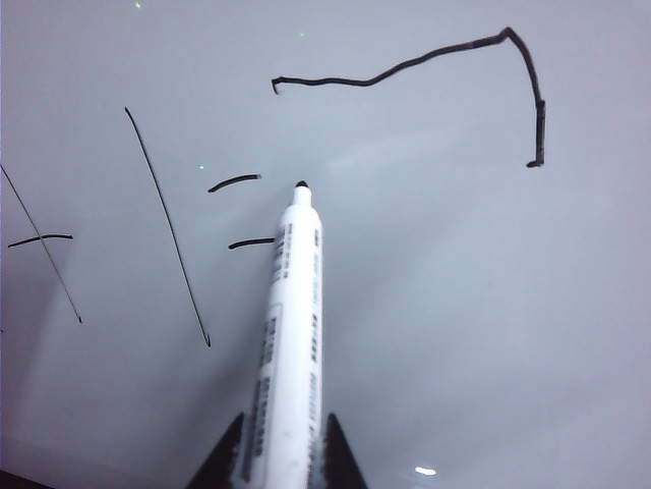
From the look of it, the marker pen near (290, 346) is 10.3 cm from the camera.
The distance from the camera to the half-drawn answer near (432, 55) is 13.7 cm.
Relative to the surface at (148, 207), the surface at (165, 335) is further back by 4.6 cm.
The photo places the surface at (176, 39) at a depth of 16.4 cm.
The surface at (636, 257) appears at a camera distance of 14.5 cm.
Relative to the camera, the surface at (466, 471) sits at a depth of 22.4 cm.
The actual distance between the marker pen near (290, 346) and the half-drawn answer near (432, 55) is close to 9.4 cm.
